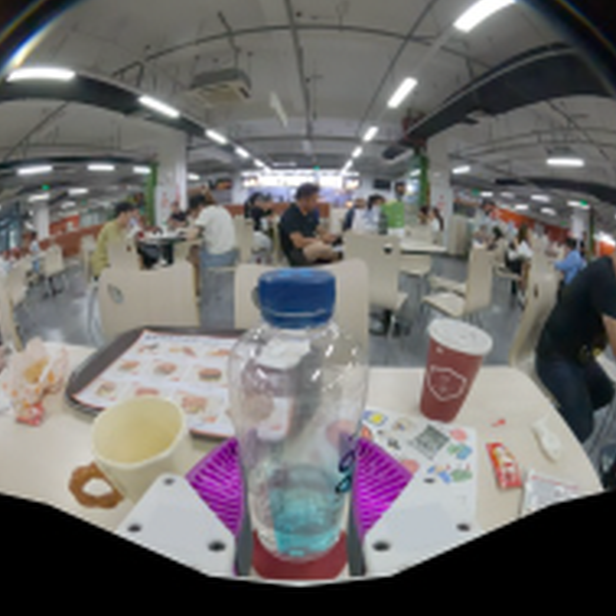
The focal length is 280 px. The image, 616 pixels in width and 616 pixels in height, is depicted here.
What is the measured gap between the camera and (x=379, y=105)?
4.524 meters

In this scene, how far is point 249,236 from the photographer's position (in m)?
2.934

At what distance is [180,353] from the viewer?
48.5 cm

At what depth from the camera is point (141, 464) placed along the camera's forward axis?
15.3 centimetres

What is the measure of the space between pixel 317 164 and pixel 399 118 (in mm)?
2604

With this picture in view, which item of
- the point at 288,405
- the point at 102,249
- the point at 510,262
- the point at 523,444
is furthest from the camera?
the point at 510,262

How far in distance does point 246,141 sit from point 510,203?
7403 millimetres

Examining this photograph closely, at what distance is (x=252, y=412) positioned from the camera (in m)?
0.087

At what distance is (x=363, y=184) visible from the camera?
7.134 m

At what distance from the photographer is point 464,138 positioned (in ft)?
15.912

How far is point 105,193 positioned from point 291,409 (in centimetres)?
824.0

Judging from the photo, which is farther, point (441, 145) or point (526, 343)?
point (441, 145)

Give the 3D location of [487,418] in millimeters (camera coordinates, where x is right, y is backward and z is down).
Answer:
(268, -336, 158)

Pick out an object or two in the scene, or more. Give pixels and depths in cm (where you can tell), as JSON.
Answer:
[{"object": "clear water bottle", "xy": [298, 415]}, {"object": "red paper cup", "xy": [451, 369], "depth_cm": 30.5}, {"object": "table", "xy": [392, 389], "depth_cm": 41.6}, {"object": "cream cup", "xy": [135, 448], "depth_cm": 21.1}]

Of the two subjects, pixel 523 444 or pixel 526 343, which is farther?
pixel 526 343

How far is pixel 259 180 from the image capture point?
7013 millimetres

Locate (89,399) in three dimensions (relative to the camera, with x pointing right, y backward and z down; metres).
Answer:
(-0.348, -0.334, 0.138)

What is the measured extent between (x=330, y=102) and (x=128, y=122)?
14.227 feet
